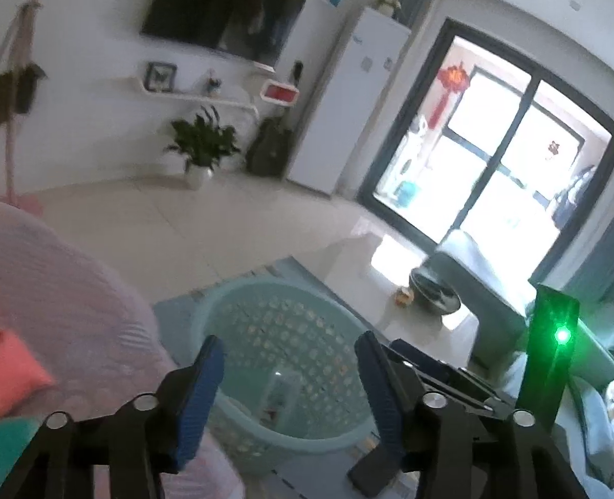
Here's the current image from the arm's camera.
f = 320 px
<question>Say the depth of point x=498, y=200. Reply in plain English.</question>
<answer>The depth of point x=498, y=200 is 258.6 centimeters.</answer>
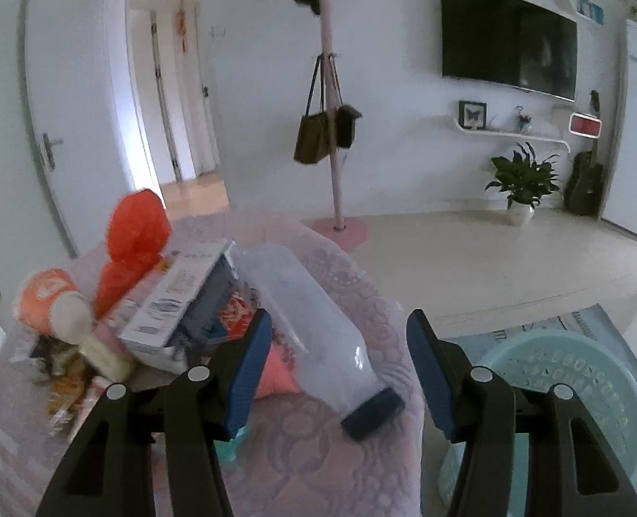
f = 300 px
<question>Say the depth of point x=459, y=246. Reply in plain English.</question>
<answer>The depth of point x=459, y=246 is 152.1 centimeters.</answer>
